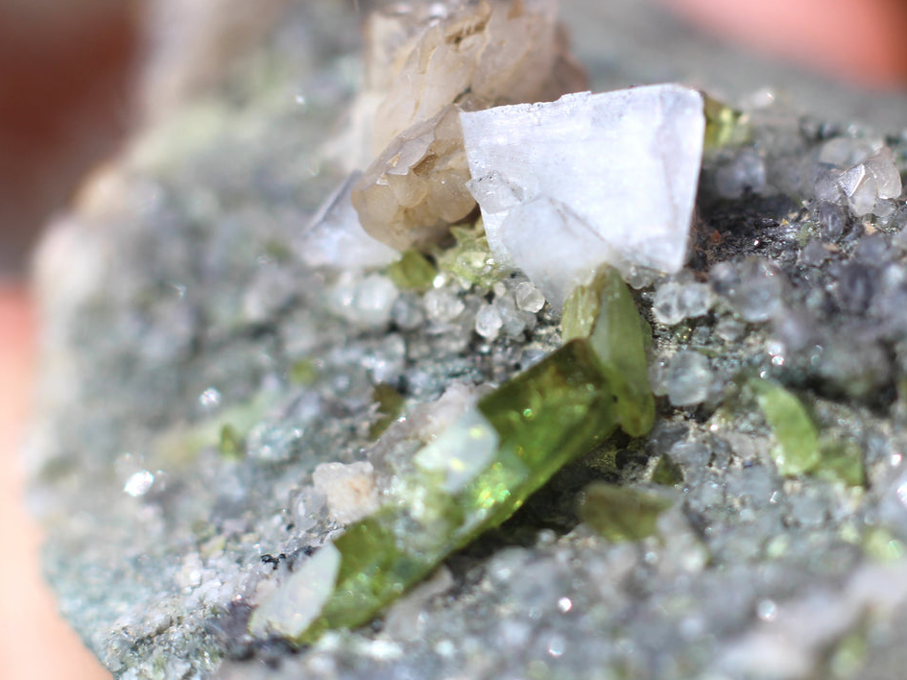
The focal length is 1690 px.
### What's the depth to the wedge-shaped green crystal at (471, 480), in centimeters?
About 7.5 centimeters.

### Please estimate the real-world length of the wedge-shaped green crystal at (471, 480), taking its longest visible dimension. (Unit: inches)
That's around 0.7 inches.

